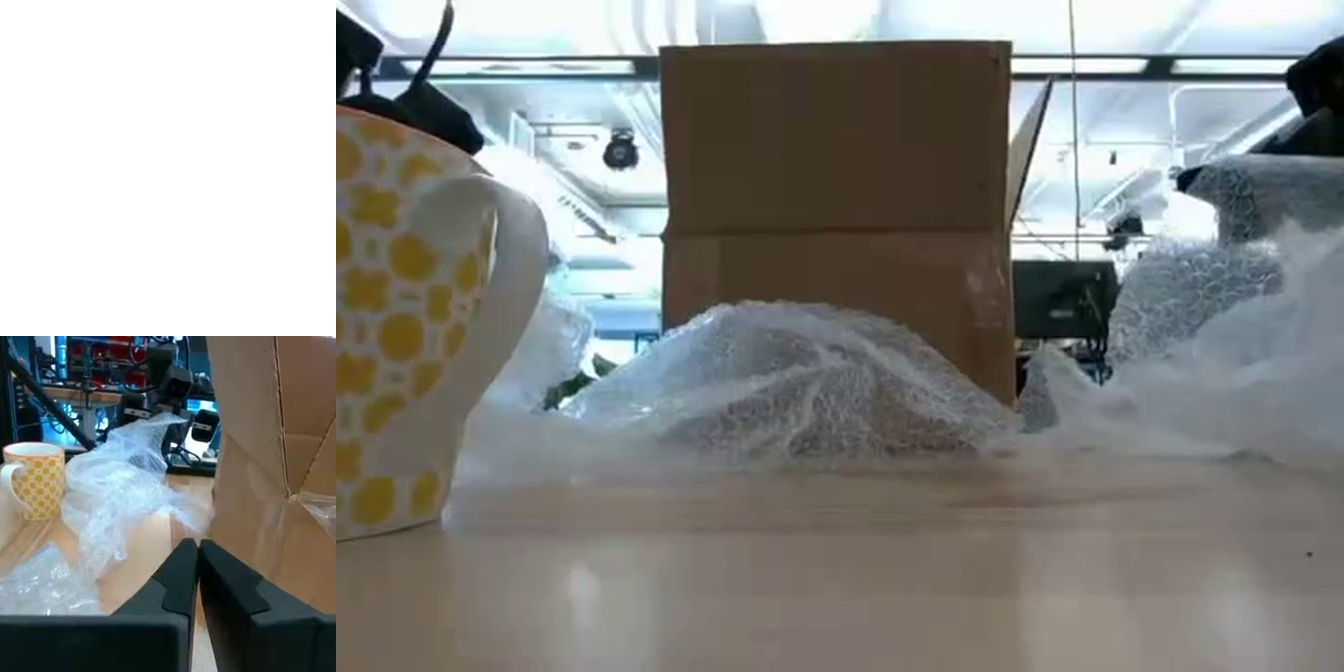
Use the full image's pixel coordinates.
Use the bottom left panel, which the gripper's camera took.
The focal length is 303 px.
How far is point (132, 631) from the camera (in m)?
0.035
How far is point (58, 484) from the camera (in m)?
0.439
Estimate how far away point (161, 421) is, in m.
0.555
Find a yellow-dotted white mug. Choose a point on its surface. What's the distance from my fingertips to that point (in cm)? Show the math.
Where the fingertips would meet: at (206, 556), depth ≈ 10.9 cm
Yellow-dotted white mug: at (37, 476), depth ≈ 40.8 cm
Ahead = object depth - fingertip depth = 40.8 - 10.9 = 29.9 cm
Right of the fingertips ≈ -19.9 cm
Down from the fingertips ≈ -5.8 cm
Distance = sqrt(ahead^2 + right^2 + down^2) = sqrt(29.9^2 + (-19.9)^2 + (-5.8)^2) = 36.4 cm
